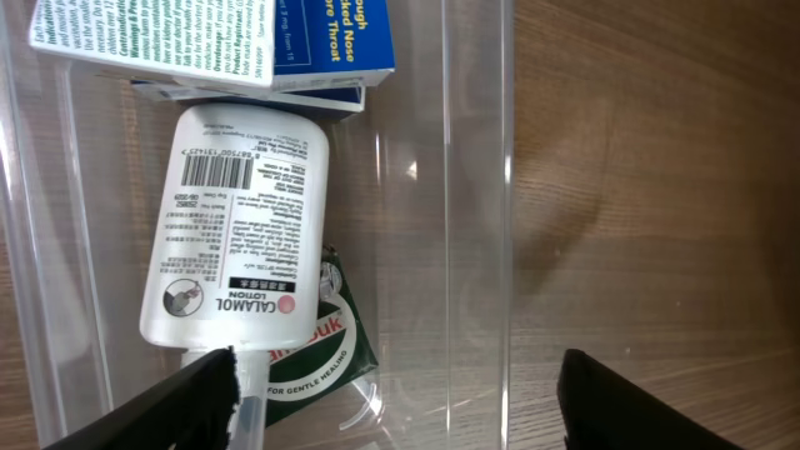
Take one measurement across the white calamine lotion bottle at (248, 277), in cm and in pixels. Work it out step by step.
Real size ≈ 6.0 cm
Edges: (151, 260), (317, 290)
Size in the image = √((317 − 151)² + (290 − 260)²) = 169 px
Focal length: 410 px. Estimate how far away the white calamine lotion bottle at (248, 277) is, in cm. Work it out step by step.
Depth = focal length × real size ÷ size in the image = 410 × 6.0 ÷ 169 = 14.6 cm
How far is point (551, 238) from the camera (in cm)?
27.9
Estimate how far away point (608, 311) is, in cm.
30.9
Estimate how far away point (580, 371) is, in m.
0.09
